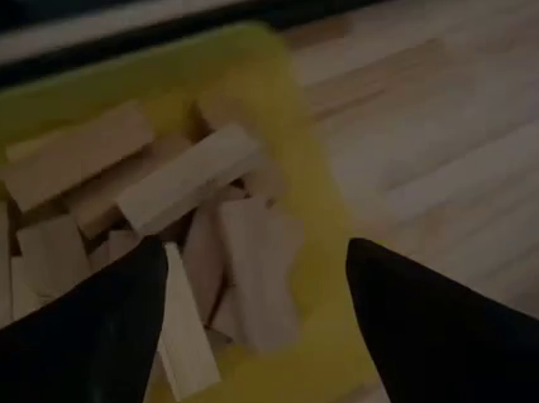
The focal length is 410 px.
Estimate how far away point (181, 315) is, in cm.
19.8
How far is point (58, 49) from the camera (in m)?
0.230
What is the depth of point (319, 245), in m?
0.272
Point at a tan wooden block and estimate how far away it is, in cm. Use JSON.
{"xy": [162, 197], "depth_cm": 21.3}
